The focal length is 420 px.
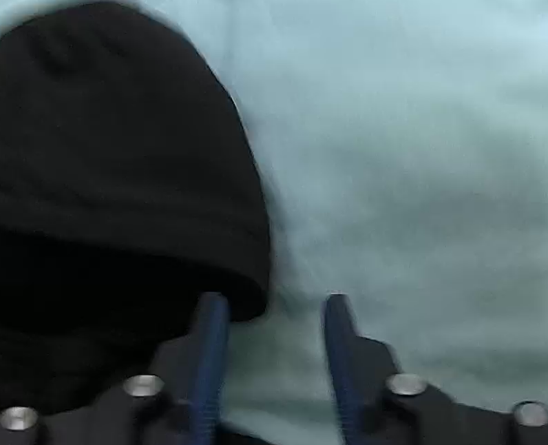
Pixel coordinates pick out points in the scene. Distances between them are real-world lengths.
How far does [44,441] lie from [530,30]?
1.027 feet

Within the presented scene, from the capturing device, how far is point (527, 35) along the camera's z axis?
0.225 m

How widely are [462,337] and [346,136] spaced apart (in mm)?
126

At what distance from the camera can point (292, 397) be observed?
0.203m

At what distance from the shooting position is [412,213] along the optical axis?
0.215 meters

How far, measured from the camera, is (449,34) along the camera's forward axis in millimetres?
239

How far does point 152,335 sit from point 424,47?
0.229 m

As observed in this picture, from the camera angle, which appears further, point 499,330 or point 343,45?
point 343,45

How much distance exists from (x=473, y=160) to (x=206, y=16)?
22.1 centimetres

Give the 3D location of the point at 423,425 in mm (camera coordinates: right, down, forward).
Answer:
(27, 37, 70)

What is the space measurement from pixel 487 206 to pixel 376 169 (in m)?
0.064

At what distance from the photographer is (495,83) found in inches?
8.74

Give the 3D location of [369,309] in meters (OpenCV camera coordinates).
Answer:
(0.047, 0.043, 0.207)

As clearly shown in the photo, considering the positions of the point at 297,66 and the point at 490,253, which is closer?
the point at 490,253

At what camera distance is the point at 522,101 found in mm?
214

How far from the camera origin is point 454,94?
227 mm

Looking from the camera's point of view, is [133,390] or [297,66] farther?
[297,66]

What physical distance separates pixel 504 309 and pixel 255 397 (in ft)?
0.432

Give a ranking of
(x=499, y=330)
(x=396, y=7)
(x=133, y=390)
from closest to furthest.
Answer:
(x=133, y=390) → (x=499, y=330) → (x=396, y=7)

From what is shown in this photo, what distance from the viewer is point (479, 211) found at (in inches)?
8.10

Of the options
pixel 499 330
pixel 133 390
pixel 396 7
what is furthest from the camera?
pixel 396 7

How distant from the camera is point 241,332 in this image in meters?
0.220

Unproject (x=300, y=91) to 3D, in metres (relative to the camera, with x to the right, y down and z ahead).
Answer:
(0.016, -0.080, 0.257)
